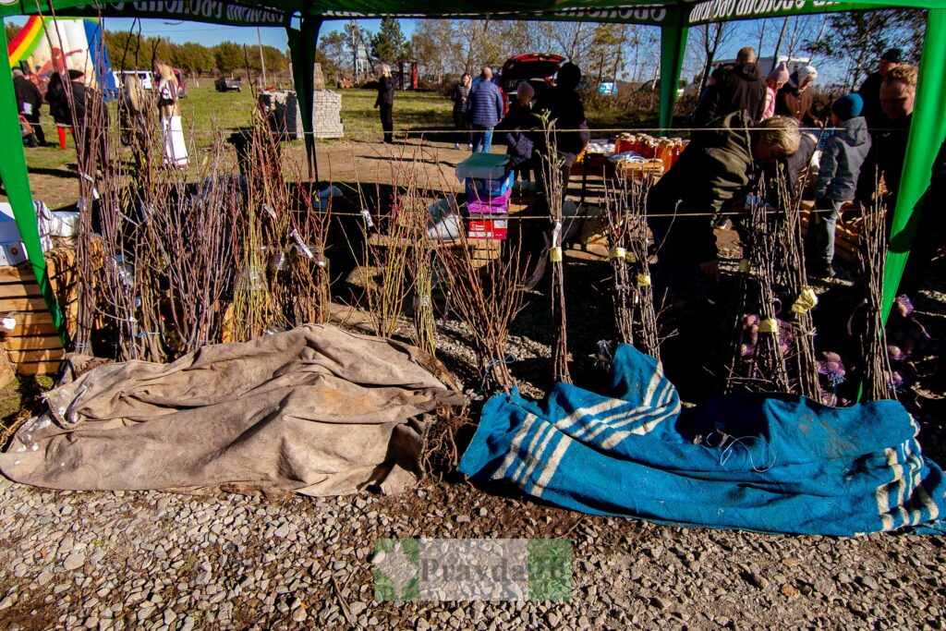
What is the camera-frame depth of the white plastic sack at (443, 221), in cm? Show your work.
Edge pixels: (447, 195), (447, 241)
Real span across the line of sight ≈ 28.5 cm
Apparent span = 241 - 195 = 46 px
Focal length ≈ 590 px
Depth = focal length × real span / apparent span = 590 × 28.5 / 46 = 365.5 cm
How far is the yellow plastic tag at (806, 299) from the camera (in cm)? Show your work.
Edge pixels: (812, 287), (796, 314)
Real span across the line of sight ≈ 14.6 cm
Apparent span = √((812 - 796)² + (314 - 287)²) = 31 px
Depth = focal length × real span / apparent span = 590 × 14.6 / 31 = 277.9 cm
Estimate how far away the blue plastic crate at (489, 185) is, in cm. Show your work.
Edge pixels: (464, 191), (513, 183)
Real span across the line of sight ≈ 36.6 cm
Apparent span = √((513 - 464)² + (191 - 183)²) = 50 px
Depth = focal length × real span / apparent span = 590 × 36.6 / 50 = 431.9 cm
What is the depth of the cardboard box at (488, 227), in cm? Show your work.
Edge pixels: (464, 227), (507, 228)
Real span across the line of sight ≈ 29.3 cm
Apparent span = √((507 - 464)² + (228 - 227)²) = 43 px
Depth = focal length × real span / apparent span = 590 × 29.3 / 43 = 402.0 cm
